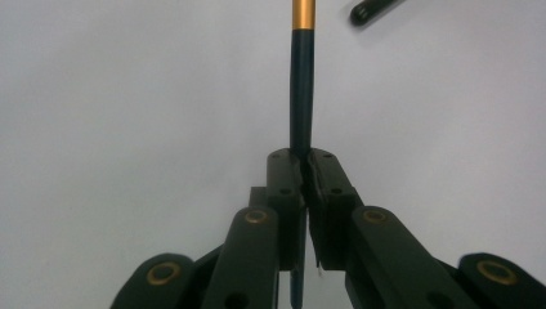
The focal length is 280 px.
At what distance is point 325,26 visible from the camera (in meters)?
0.160

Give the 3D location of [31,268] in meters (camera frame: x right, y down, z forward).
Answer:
(-0.104, 0.049, 0.119)

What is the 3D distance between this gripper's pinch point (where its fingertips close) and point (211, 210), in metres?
0.050

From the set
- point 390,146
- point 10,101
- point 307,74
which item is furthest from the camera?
point 390,146

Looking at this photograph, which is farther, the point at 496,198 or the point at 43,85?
the point at 496,198

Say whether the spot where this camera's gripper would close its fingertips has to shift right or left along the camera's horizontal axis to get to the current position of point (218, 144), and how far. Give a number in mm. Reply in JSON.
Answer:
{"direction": "left", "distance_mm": 37}

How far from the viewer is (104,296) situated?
0.405 ft

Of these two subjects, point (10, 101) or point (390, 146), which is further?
point (390, 146)

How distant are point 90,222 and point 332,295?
0.122 metres

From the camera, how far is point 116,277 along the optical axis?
4.94 inches

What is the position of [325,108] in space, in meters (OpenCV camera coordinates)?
(0.029, -0.026, 0.155)

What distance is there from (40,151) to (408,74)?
198 mm

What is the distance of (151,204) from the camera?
5.18 inches

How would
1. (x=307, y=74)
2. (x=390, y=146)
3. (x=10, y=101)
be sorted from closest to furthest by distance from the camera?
(x=307, y=74)
(x=10, y=101)
(x=390, y=146)

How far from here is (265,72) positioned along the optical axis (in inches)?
5.91

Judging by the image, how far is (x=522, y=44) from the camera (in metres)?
0.189

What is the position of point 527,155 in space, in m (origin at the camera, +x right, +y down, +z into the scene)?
(0.165, 0.000, 0.180)

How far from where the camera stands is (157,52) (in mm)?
140

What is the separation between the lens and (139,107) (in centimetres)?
13.5

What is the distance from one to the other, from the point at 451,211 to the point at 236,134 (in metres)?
0.133

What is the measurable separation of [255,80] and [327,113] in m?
0.043

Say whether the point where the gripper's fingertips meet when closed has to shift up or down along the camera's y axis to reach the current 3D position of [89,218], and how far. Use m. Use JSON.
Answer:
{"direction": "down", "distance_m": 0.021}

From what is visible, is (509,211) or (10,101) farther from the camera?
(509,211)

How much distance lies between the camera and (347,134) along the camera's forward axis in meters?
0.156

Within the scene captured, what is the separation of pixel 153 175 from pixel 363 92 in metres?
0.122

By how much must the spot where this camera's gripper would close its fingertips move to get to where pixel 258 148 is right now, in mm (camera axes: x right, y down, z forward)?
(-17, -11, 31)

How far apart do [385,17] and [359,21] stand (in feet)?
0.078
